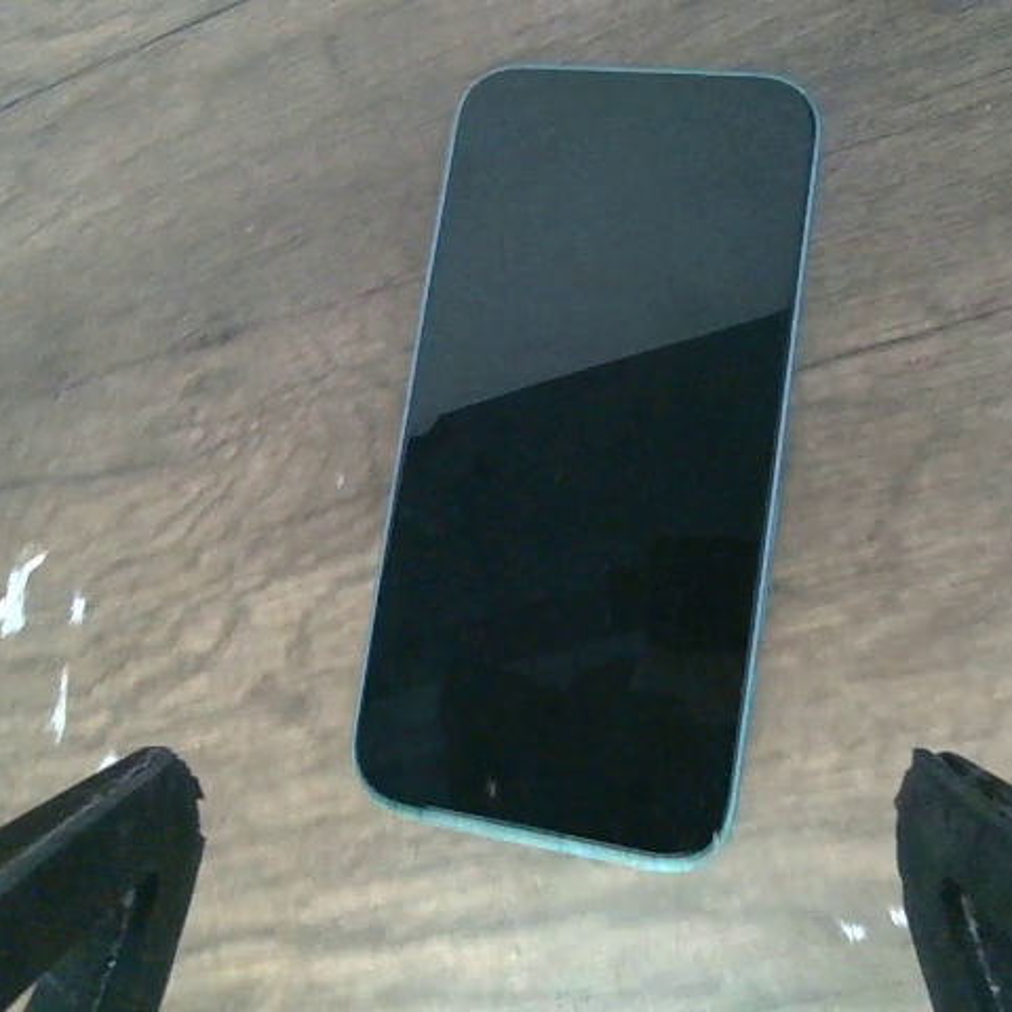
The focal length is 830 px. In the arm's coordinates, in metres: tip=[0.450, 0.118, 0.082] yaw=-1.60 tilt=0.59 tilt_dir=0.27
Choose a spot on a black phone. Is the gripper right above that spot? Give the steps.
Black phone: at (582, 515)
Going straight down, the gripper lands at: (605, 734)
Error right in the picture ≈ -0.004 m
Error up in the picture ≈ 0.040 m
Picture right, in the arm's axes = (cos(yaw), sin(yaw)) = (cos(-1.60), sin(-1.60)) = (-0.029, -1.000)
Picture up, in the arm's axes = (-sin(yaw), cos(yaw)) = (1.000, -0.029)
Move = error right × picture right + error up × picture up = -0.004 × (-0.029, -1.000) + 0.040 × (1.000, -0.029) = (0.040, 0.003) m
New position = tip + move = (0.450, 0.118) + (0.040, 0.003) = (0.490, 0.121) m
Distance to move = √(0.040² + 0.003²) = 0.040 m
Lined up (within 0.02 m)? 0.040 ≥ 0.02, so no
